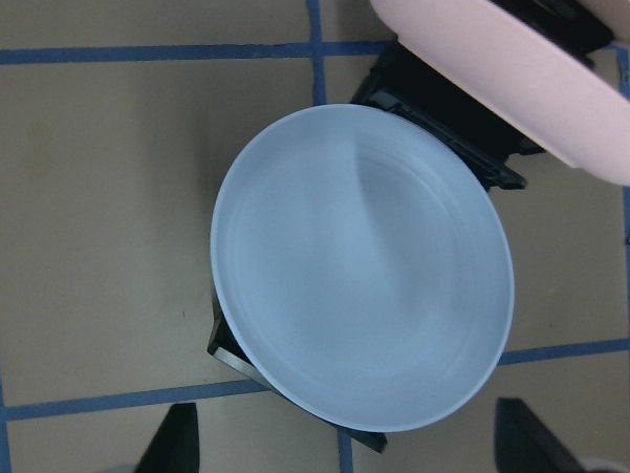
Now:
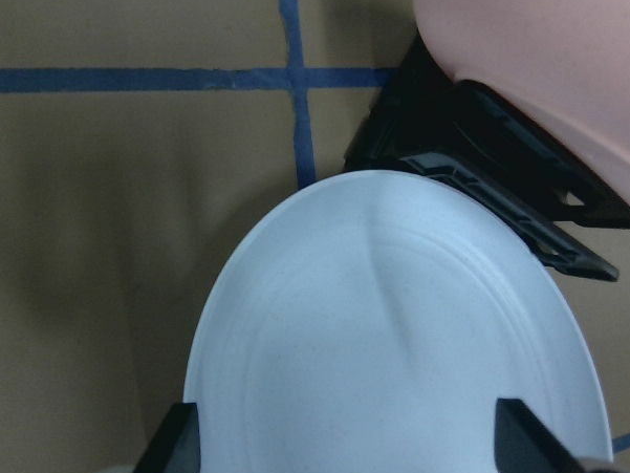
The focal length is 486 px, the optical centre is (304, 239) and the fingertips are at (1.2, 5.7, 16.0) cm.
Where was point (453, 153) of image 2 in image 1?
[394, 93]
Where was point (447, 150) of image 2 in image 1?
[389, 90]
